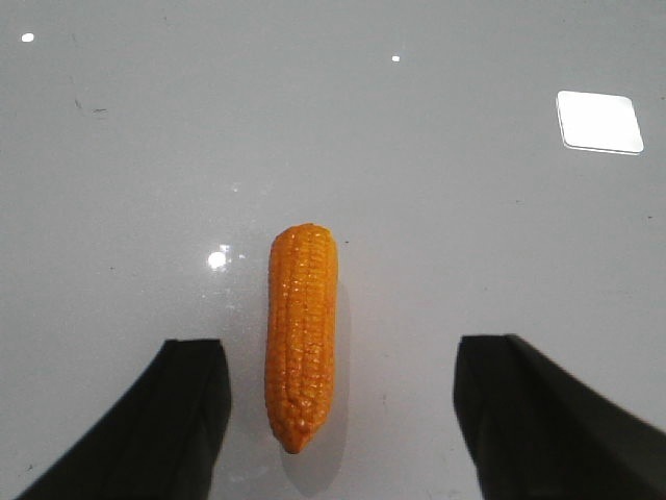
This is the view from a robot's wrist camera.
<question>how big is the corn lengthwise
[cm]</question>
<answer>13.1 centimeters</answer>
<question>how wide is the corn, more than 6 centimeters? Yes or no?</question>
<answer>no</answer>
